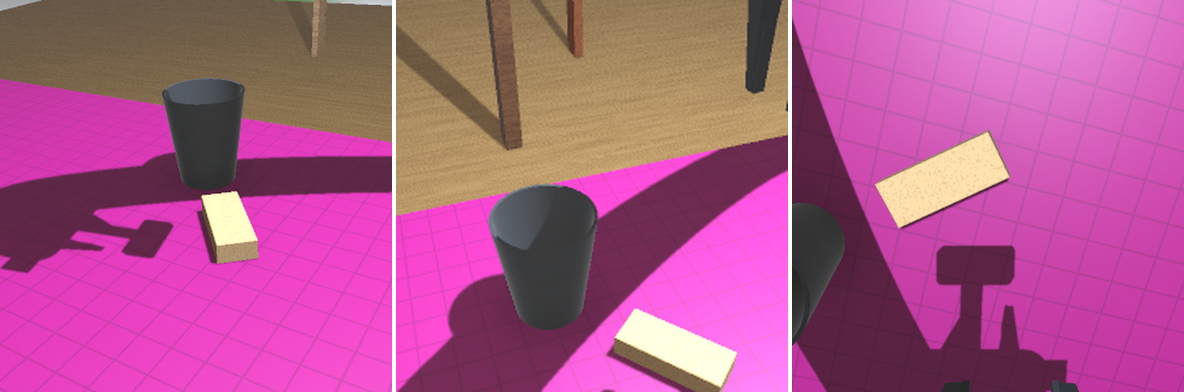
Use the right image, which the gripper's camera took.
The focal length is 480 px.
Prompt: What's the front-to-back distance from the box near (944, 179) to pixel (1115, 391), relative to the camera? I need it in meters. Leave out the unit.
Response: 0.060

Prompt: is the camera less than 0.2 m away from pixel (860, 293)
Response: No

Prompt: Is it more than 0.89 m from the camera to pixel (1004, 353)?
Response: No

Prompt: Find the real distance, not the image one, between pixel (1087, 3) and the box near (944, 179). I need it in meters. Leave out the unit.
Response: 0.170

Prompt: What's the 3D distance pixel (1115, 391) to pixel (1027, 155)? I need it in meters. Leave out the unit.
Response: 0.231

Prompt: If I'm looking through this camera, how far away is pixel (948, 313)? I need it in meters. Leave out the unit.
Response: 0.420

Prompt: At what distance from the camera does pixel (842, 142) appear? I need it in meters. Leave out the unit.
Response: 0.390

